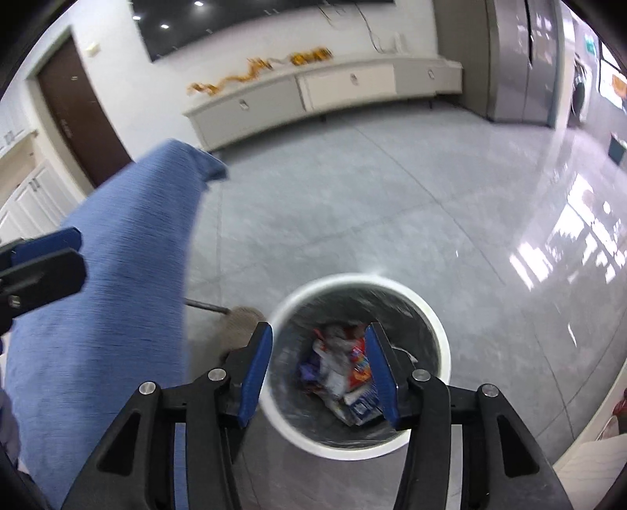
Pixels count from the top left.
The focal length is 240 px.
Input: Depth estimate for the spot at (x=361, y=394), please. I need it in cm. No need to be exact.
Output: 32
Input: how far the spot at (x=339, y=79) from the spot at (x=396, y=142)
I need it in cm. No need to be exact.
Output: 50
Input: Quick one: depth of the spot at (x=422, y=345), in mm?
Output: 297
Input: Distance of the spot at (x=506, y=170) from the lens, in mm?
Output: 797
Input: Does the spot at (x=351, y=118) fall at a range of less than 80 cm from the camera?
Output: No.
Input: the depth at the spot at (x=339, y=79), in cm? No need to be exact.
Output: 104
